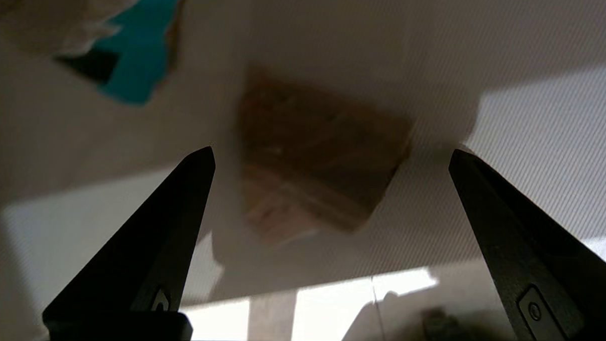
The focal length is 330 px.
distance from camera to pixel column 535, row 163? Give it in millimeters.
133 mm.
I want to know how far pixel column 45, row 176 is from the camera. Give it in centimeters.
17.1 cm.
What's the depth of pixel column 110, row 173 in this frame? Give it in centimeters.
16.0 cm.
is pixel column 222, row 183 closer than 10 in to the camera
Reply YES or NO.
YES.
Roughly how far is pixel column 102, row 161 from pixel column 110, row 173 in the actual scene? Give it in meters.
0.008 m.
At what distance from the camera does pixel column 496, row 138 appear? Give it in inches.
5.4 in.
